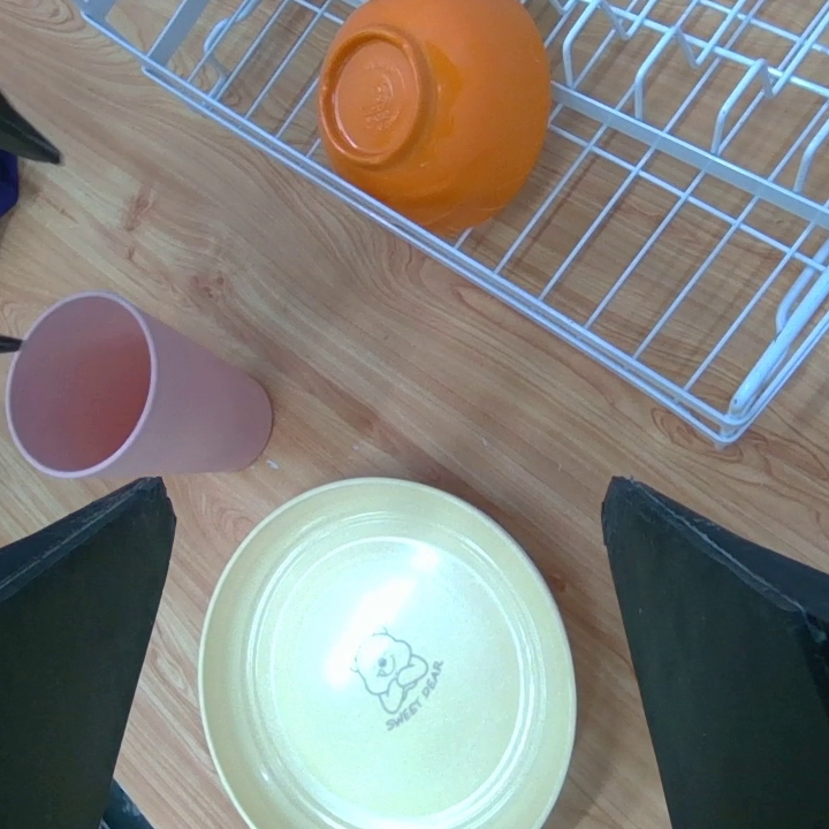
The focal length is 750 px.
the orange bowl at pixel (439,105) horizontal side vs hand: right
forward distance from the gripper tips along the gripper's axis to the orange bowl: 21.0 cm
